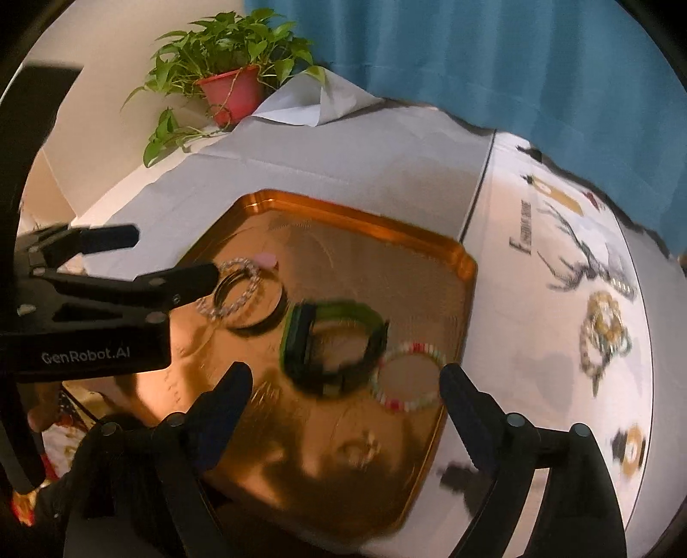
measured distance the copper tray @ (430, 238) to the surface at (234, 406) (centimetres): 21
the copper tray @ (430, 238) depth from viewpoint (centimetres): 23
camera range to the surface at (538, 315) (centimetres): 19
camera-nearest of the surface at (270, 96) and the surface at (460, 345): surface at (460, 345)
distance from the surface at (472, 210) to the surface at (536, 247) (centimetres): 9
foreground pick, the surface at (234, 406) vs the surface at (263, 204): surface at (234, 406)
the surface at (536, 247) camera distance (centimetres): 24
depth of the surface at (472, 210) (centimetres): 28
